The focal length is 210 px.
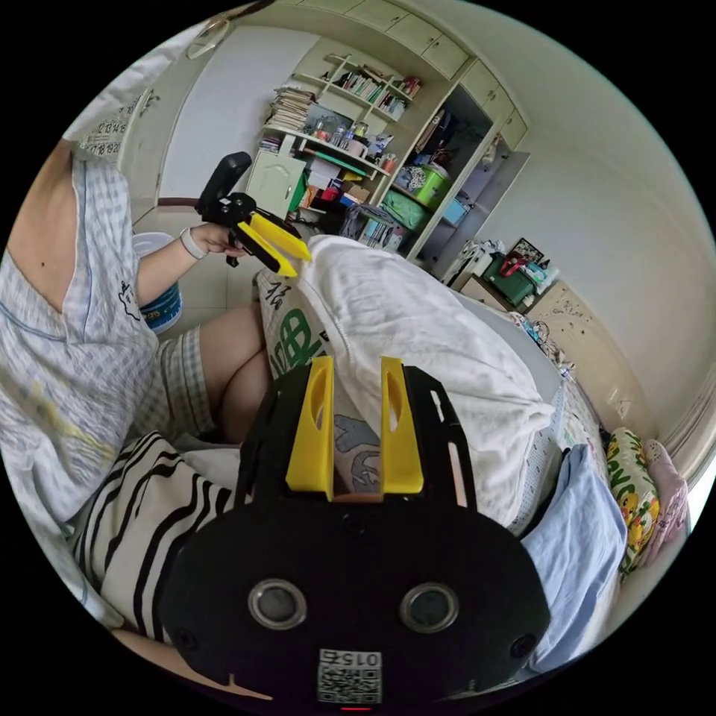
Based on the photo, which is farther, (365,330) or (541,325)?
(541,325)

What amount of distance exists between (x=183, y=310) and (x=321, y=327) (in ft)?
3.26

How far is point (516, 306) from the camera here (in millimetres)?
2077

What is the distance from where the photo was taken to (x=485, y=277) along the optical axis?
7.302 feet

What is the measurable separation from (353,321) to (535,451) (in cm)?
41.6

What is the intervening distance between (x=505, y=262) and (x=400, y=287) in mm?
2475

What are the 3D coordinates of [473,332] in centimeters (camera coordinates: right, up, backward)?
(23.0, 5.6, -37.4)

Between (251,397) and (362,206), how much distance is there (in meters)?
1.99

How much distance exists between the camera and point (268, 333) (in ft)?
1.57

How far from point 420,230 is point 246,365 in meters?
2.93

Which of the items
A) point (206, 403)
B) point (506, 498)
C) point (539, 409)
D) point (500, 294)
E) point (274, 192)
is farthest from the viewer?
point (500, 294)

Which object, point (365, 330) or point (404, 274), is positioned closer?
point (365, 330)

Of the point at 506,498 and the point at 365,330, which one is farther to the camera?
the point at 365,330

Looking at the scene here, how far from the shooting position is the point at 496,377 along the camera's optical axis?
0.29 m

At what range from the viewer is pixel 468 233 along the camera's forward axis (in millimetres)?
2554

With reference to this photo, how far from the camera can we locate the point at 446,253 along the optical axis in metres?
2.94

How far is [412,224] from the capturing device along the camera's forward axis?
96.70 inches

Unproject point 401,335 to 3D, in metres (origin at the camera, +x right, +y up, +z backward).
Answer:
(0.066, 0.037, -0.305)

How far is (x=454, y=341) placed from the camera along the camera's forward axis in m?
0.33

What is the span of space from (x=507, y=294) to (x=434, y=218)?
132.3cm

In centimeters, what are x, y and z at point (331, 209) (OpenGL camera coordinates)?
(-32.2, 191.3, -224.7)

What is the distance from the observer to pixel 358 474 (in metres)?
0.28

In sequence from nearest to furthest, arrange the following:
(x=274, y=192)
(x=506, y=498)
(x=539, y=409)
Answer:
1. (x=506, y=498)
2. (x=539, y=409)
3. (x=274, y=192)
